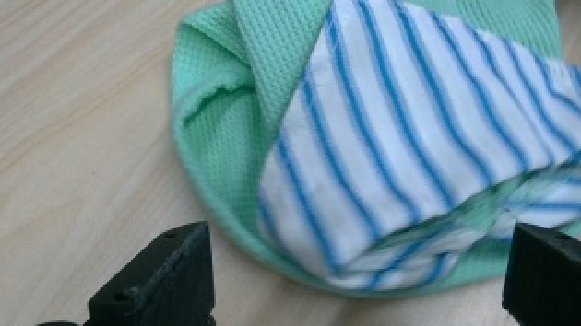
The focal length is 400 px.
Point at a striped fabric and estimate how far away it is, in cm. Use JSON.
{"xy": [447, 133], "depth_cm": 13.4}
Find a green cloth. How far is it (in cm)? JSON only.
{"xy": [248, 39], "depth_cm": 14.8}
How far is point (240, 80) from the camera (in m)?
0.158
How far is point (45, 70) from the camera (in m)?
0.157
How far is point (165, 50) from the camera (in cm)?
16.6
